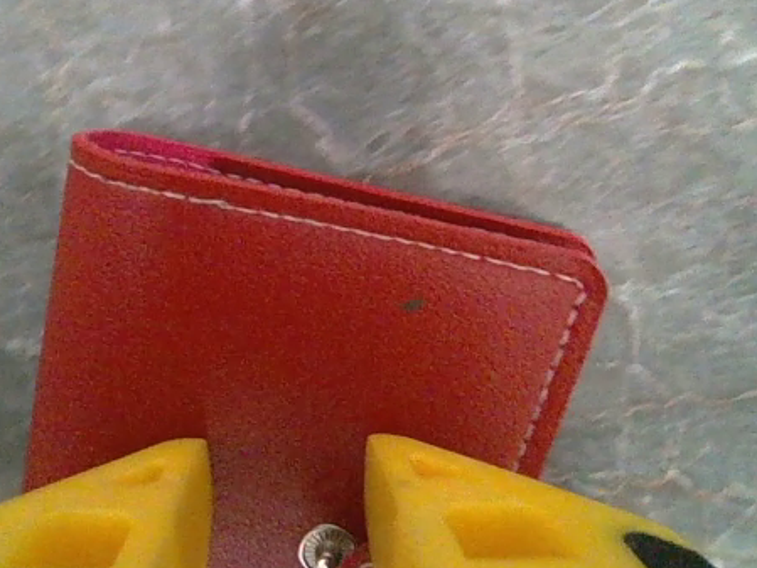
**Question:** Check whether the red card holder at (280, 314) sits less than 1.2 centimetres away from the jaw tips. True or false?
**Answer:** False.

